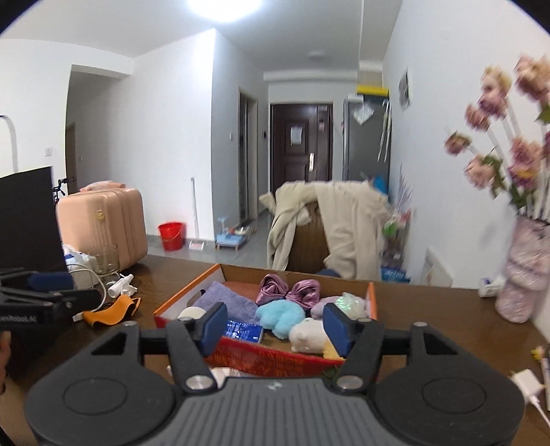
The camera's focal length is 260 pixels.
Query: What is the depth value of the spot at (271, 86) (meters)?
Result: Approximately 4.09 m.
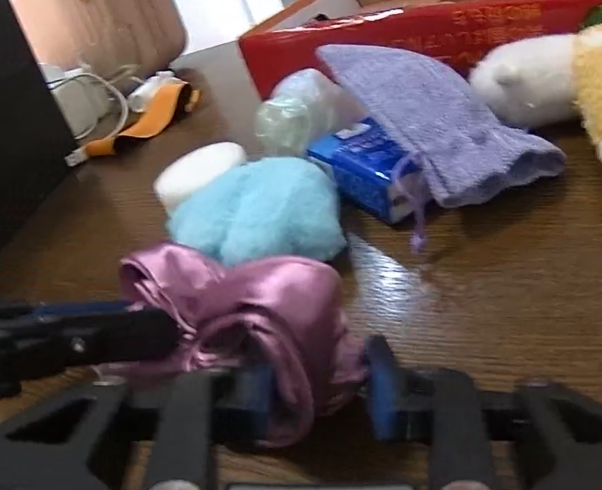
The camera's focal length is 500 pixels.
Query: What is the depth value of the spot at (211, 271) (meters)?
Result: Approximately 0.18 m.
